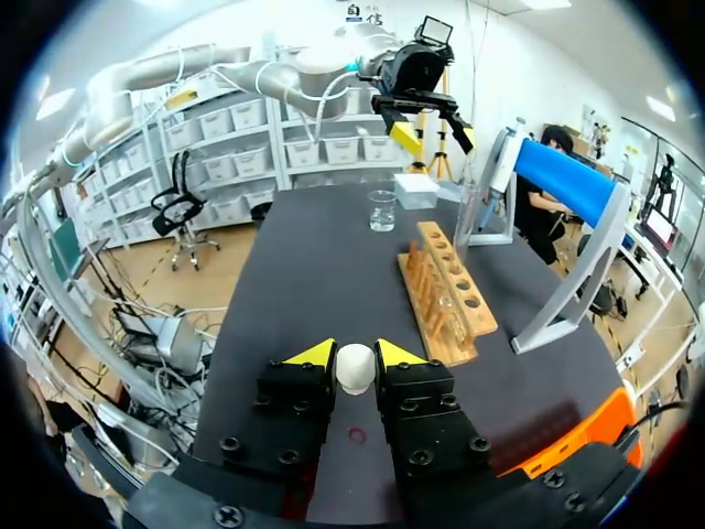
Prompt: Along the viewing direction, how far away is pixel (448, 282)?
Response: Maybe 28.8 centimeters.

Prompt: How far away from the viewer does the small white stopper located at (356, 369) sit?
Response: It's roughly 8.7 centimeters from the lens.

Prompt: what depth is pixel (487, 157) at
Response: I'd say 234.3 centimeters.

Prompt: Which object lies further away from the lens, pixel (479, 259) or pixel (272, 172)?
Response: Pixel (272, 172), by depth.

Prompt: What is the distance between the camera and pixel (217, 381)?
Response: Maybe 25.4 centimeters.

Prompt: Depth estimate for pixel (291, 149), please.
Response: The depth is 171.3 centimeters.

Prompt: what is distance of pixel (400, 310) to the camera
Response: Roughly 36.0 centimeters.

